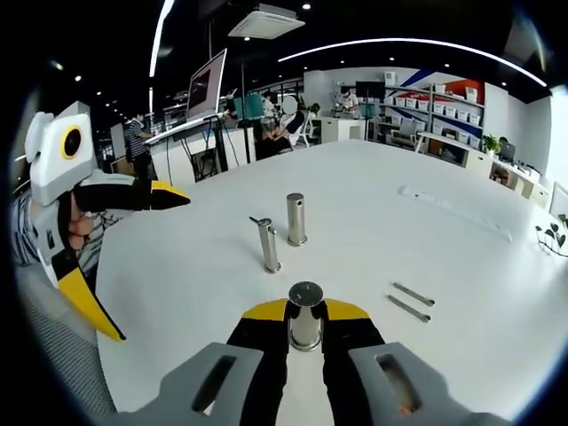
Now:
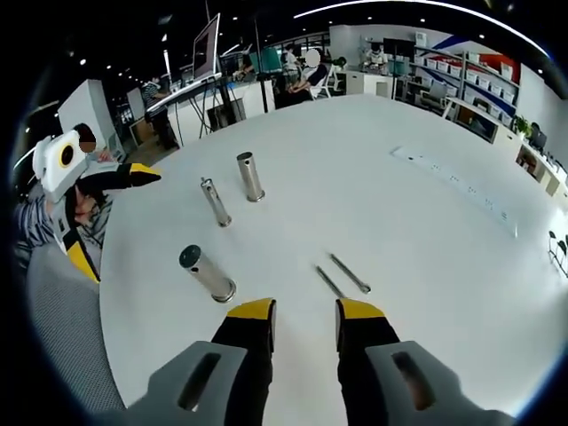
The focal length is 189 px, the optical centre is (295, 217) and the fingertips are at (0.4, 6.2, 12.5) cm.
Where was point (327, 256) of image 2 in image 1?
[391, 286]
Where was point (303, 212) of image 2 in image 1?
[353, 251]
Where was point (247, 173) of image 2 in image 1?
[296, 215]
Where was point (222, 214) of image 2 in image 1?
[272, 259]
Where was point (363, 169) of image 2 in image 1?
[384, 209]
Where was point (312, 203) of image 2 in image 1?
[357, 243]
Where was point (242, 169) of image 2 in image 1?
[291, 211]
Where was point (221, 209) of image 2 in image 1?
[273, 254]
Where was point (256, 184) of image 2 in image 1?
[301, 227]
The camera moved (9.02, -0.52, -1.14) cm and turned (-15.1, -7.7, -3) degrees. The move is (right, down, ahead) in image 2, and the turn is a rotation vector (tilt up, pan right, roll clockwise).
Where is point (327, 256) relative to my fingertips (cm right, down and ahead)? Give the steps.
In image 1: (391, 286)
Lens distortion: too large to triangulate
Depth: about 18.1 cm
Right of the camera = (x - centre x) * depth / focal length = (327 - 295) * 18.1 / 189 = 3.1 cm
Down from the camera = (y - centre y) * depth / focal length = (256 - 217) * 18.1 / 189 = 3.7 cm
From the fingertips = (right, down, depth) - fingertips = (3.1, 3.7, 18.1) - (0.4, 6.2, 12.5) = (2.7, -2.5, 5.6) cm
Is that point where the fingertips would close? no
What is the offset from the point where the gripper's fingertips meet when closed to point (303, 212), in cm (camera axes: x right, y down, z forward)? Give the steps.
In image 1: (353, 251)
Lens distortion: small
Corrected for the turn = (353, 251) rotated by (15.1, 7.7, 3) degrees = (381, 205)
Shift in x = 381 - 303 = 78 px
Pixels from centre = 381 - 295 = 86 px
Depth = (focal length * move right - pixels from centre * move ahead) / shift = (189 * 9.02 - 86 * (-1.14)) / 78 = (1704.78 - (-98.04)) / 78 = 1802.82 / 78 = 23.1 cm
Right of the camera: about 1.1 cm
Down from the camera: about -0.7 cm
From the fingertips = (right, down, depth) - fingertips = (1.1, -0.7, 23.1) - (0.4, 6.2, 12.5) = (0.7, -6.9, 10.6) cm
Is that point where the fingertips would close? no
